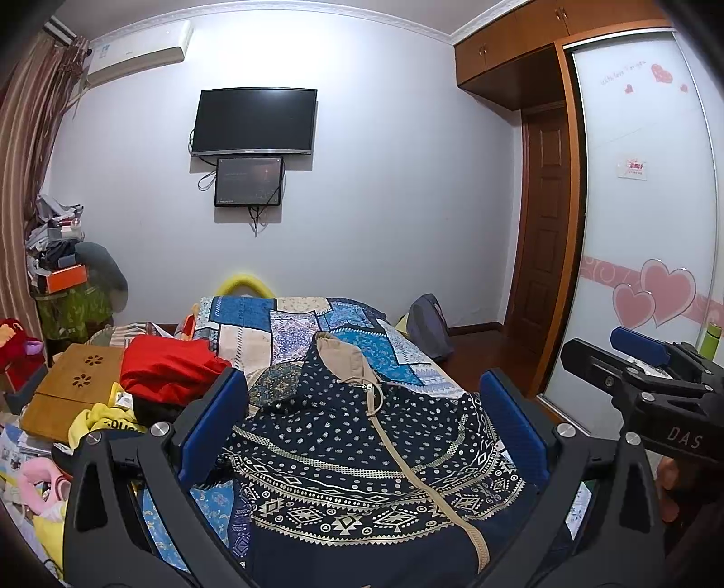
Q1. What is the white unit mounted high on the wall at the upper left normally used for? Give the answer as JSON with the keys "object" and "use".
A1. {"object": "air conditioner", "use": "cooling or heating the air in a room"}

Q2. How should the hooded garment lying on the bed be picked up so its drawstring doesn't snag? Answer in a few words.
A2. By the shoulders, keeping the cord clear

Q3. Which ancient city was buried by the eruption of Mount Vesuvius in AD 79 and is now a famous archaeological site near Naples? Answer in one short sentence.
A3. The city was Pompeii.

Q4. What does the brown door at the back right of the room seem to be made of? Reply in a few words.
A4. Dark brown wood

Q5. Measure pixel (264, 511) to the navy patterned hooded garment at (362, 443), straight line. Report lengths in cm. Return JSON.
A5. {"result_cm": 21.3}

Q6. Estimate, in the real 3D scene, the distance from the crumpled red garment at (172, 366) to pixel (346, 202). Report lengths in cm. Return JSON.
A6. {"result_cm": 143.0}

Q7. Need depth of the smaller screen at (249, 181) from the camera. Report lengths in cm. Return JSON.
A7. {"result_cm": 136.1}

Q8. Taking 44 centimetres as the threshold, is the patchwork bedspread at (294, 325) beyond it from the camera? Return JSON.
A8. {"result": true}

